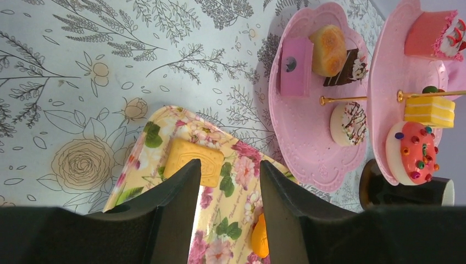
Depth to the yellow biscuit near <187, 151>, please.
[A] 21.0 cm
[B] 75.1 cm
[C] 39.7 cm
A

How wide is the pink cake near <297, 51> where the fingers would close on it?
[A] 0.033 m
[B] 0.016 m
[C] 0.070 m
A

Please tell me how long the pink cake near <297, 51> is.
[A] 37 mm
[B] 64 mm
B

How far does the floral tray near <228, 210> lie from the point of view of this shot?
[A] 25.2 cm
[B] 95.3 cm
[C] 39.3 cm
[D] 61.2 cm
A

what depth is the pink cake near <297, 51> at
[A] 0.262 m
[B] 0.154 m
A

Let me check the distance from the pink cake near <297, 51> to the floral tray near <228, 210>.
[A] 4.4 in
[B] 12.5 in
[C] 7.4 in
C

